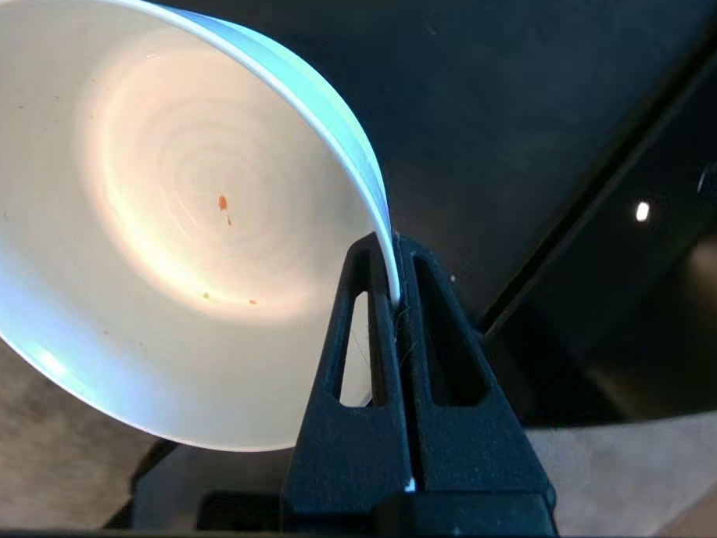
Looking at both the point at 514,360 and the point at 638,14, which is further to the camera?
the point at 514,360

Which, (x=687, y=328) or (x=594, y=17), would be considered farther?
(x=687, y=328)

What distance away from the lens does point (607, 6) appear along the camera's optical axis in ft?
0.759

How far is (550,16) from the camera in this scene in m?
0.235

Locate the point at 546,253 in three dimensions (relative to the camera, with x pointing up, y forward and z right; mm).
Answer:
(8, 268, 99)

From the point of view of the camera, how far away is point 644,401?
288mm

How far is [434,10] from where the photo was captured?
23.7cm

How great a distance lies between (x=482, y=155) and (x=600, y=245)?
78mm

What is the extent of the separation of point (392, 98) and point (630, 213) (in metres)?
0.135

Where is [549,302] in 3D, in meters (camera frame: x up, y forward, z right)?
(-0.018, 0.276, 0.104)

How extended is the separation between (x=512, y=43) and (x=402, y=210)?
96 millimetres

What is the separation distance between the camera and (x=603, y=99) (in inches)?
9.57

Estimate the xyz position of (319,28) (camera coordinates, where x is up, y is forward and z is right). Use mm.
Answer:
(116, 243, -19)

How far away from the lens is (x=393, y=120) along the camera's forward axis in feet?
0.830

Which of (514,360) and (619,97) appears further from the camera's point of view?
(514,360)

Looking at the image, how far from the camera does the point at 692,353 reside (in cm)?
27.8

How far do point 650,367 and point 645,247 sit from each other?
0.231ft

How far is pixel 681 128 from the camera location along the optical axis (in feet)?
0.805

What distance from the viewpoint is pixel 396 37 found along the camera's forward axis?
9.53 inches

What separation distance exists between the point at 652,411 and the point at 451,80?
0.216m
